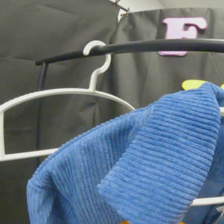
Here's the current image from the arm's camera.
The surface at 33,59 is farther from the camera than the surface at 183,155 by 90.4 centimeters.
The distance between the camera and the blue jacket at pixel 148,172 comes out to 10.8 centimeters.
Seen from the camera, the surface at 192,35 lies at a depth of 102.3 centimeters.
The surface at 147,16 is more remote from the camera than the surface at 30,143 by 30.9 centimeters.
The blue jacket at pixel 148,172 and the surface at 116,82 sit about 115.2 centimeters from each other.
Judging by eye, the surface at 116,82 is 122.5 centimeters from the camera.
